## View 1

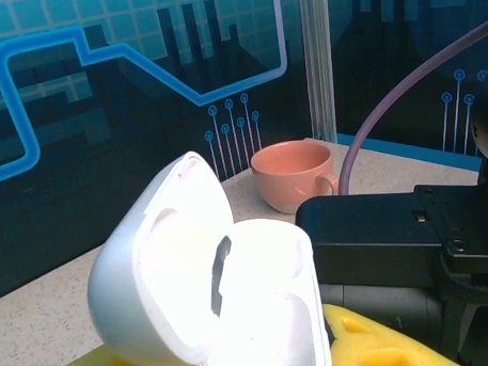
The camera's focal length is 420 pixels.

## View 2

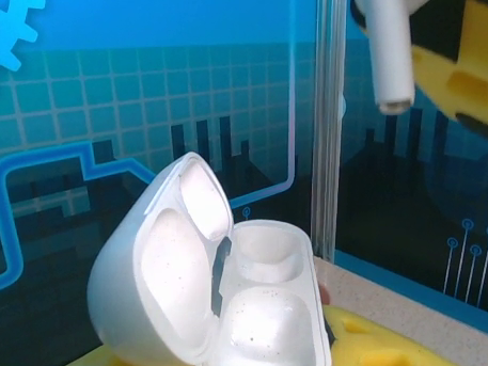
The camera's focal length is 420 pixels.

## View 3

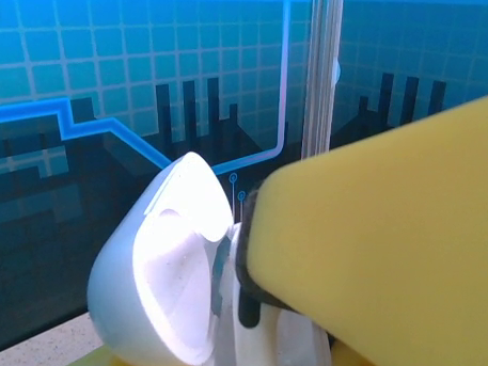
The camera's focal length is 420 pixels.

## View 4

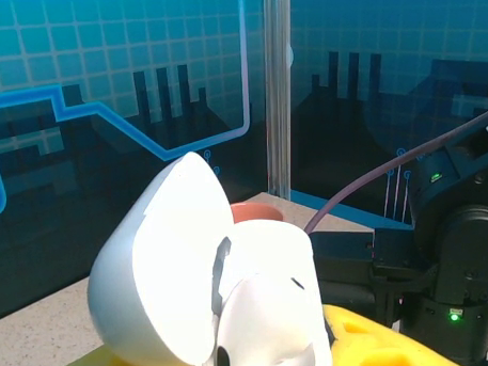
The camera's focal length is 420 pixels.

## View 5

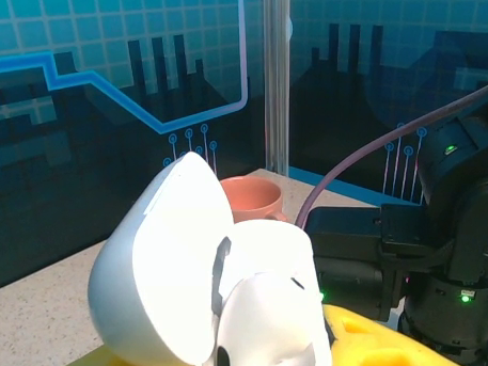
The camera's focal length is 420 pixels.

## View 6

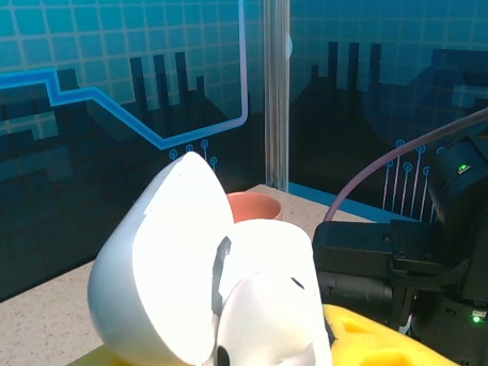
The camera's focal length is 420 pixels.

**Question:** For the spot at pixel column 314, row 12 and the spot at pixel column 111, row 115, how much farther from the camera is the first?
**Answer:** 134 millimeters.

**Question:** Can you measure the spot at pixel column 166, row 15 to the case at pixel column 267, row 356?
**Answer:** 680 millimeters.

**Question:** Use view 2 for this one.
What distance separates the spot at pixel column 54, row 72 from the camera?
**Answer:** 475 millimeters.

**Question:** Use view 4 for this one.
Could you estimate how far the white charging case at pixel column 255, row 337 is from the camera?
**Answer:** 66 millimeters.

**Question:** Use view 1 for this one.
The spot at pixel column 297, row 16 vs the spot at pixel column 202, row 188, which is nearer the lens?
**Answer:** The spot at pixel column 202, row 188.

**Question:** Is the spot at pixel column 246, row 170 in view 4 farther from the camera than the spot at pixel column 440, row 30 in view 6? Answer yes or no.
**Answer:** Yes.

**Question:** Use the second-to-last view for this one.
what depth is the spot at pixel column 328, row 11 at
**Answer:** 749 millimeters.

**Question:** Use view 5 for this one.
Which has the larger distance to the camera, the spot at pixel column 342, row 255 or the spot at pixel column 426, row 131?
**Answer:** The spot at pixel column 426, row 131.

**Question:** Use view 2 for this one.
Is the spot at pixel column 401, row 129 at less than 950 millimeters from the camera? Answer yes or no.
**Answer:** Yes.

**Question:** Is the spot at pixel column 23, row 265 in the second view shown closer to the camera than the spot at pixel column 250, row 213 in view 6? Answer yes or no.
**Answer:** Yes.

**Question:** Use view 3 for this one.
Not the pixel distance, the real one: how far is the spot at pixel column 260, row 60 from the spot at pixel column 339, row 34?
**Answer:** 152 millimeters.

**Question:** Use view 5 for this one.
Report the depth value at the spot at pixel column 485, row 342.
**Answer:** 250 millimeters.

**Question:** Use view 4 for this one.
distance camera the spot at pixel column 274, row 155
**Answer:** 916 millimeters.

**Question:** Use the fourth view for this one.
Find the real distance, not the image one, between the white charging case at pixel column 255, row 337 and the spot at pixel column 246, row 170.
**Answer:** 823 millimeters.

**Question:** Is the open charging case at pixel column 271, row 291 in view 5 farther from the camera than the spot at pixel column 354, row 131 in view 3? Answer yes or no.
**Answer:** No.

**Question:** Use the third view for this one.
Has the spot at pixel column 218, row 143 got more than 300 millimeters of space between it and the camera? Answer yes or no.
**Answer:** Yes.

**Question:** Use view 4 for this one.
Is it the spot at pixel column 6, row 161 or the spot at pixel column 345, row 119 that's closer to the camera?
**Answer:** The spot at pixel column 6, row 161.

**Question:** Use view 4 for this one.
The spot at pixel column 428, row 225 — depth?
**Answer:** 222 millimeters.

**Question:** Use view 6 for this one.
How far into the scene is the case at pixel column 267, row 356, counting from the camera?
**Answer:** 61 millimeters.

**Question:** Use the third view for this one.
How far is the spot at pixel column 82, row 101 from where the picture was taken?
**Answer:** 500 millimeters.

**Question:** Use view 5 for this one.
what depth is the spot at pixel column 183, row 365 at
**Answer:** 62 millimeters.

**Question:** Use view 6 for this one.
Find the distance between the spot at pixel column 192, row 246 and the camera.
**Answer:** 71 millimeters.

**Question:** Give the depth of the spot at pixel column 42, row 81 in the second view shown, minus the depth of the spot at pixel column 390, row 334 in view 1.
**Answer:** 397 millimeters.

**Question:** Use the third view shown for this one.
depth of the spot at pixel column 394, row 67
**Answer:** 651 millimeters.

